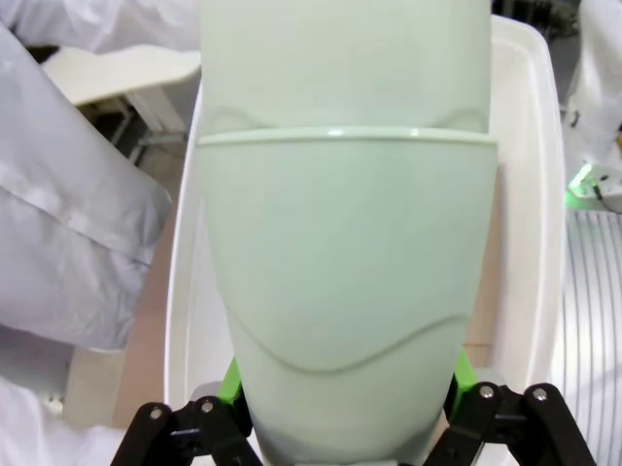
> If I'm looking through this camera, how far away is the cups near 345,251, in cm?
6.4 centimetres
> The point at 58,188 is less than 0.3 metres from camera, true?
No
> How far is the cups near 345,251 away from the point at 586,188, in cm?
76.9 centimetres
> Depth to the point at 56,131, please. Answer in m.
0.410 metres
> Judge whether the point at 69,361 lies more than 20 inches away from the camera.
Yes
